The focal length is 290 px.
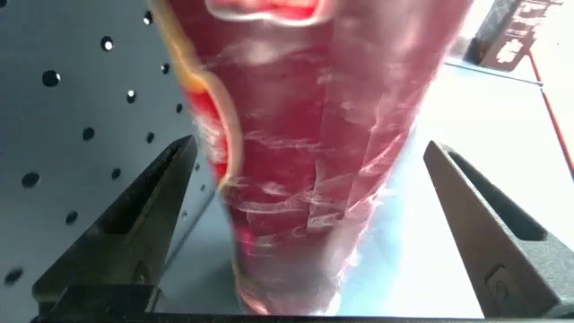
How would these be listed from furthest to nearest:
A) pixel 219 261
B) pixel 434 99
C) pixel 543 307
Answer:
pixel 434 99, pixel 219 261, pixel 543 307

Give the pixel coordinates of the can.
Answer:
(313, 135)

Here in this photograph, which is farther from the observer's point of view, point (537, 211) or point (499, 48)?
point (499, 48)

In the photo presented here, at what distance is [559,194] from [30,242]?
1.190 feet

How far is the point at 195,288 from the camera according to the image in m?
0.184

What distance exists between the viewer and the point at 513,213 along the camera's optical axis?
85 mm

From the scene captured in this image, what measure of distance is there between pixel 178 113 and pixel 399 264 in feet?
0.571

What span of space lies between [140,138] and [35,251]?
0.197ft

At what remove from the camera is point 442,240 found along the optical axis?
0.716 feet

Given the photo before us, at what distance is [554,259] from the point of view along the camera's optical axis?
0.235 ft

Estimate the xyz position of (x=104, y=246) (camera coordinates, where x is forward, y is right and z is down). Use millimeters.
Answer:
(73, -46, 21)

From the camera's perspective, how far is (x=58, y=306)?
59mm

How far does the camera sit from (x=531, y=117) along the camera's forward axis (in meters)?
0.331

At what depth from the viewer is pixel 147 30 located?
12.7cm

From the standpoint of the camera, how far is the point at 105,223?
0.079 meters

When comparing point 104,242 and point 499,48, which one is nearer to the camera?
point 104,242

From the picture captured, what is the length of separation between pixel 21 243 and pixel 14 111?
0.149 ft

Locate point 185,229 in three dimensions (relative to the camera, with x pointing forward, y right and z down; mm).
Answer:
(203, -71, 46)
